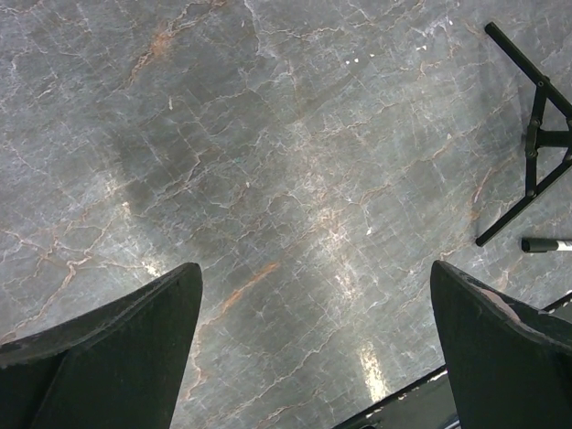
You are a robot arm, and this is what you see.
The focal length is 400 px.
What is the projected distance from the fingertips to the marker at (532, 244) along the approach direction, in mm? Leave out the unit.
143
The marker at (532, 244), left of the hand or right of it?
right
